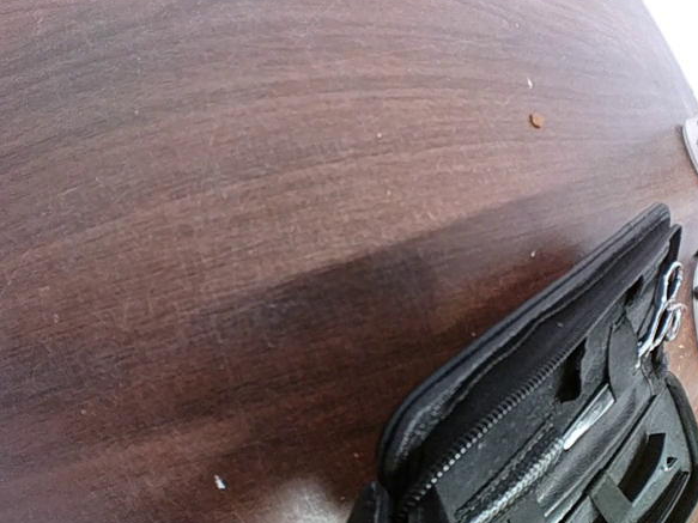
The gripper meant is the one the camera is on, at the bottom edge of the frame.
> Robot self-check: advance 80 mm in gripper direction; still short of the slim silver scissors located at x=666, y=321?
yes
> How far is the black case located at x=548, y=448 laterally from where the fingertips are?
right by 58 mm
> How far in front of the tool tip does the black case located at x=548, y=448 sit along the gripper's axis, ignoring sideways offset?
39 mm
> Relative to the hand, does the slim silver scissors located at x=666, y=321 fall on the left or right?
right
